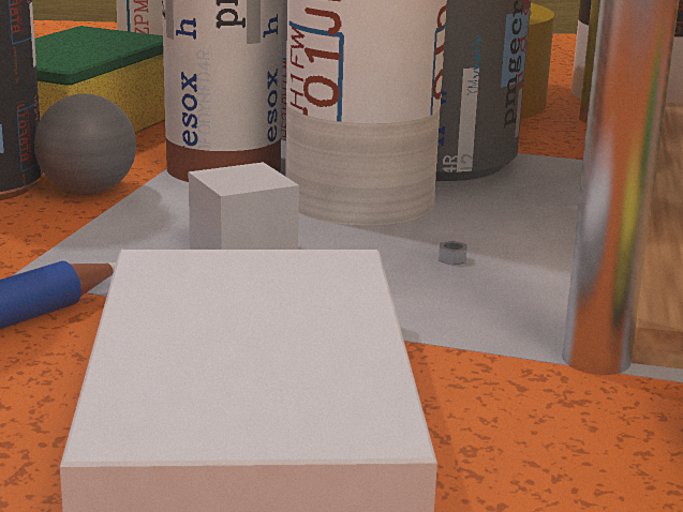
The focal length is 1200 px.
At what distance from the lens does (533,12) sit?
0.624 meters

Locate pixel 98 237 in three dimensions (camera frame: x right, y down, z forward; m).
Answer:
(-0.089, -0.007, 0.436)

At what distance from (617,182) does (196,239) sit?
0.158 metres

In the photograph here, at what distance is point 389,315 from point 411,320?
0.182 ft

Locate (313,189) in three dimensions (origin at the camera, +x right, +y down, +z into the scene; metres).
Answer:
(-0.011, -0.026, 0.457)

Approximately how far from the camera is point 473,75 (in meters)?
0.488

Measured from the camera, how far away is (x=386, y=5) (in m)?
0.426

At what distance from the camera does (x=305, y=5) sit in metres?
0.436

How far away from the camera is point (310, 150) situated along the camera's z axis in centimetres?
45.3

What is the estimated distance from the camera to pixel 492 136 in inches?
19.81

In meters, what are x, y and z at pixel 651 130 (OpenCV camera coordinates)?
(0.083, -0.034, 0.320)

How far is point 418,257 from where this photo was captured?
42.6 centimetres

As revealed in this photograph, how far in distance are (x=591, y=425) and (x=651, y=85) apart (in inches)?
3.59

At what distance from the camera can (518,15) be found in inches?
19.36

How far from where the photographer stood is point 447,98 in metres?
0.490

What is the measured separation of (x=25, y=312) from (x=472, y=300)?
0.142 m

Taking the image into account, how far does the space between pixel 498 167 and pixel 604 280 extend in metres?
0.184
